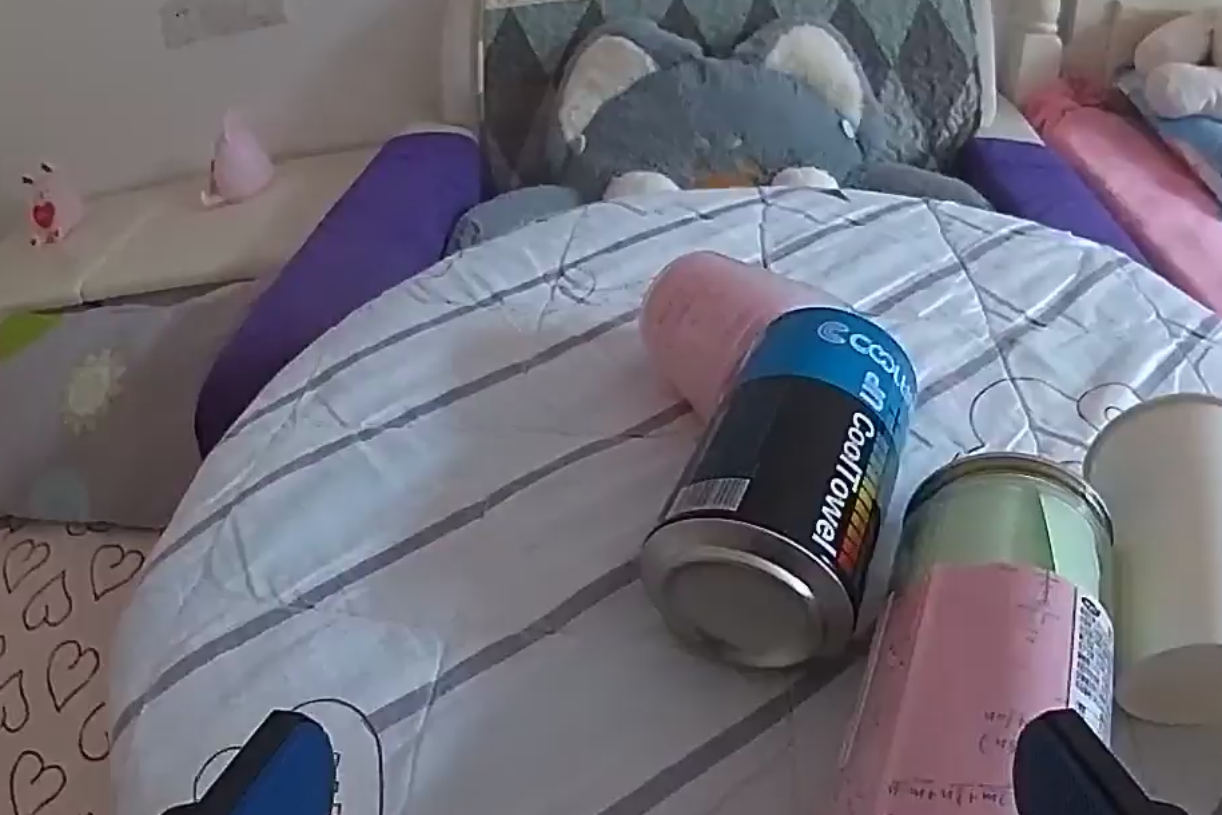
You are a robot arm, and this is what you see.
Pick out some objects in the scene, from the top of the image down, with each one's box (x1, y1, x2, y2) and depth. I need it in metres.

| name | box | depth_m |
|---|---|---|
| gray plush toy | [548, 19, 983, 206] | 0.906 |
| pink pig figurine | [200, 111, 274, 207] | 1.134 |
| pink pig figurine | [21, 162, 85, 247] | 1.163 |
| pink cylinder | [640, 250, 840, 418] | 0.309 |
| black blue can | [641, 306, 916, 668] | 0.216 |

